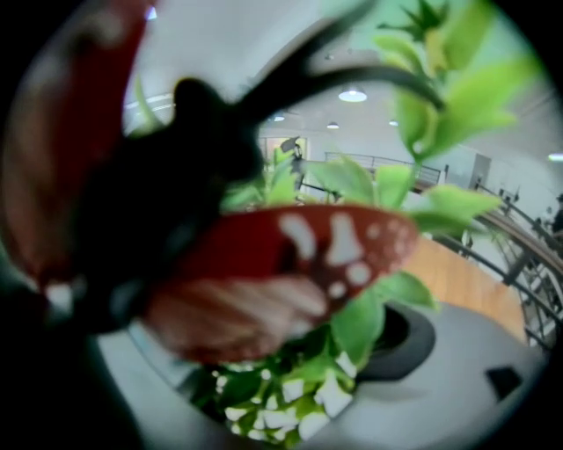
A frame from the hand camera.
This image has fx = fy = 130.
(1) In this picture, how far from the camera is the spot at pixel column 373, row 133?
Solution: Approx. 4.544 m
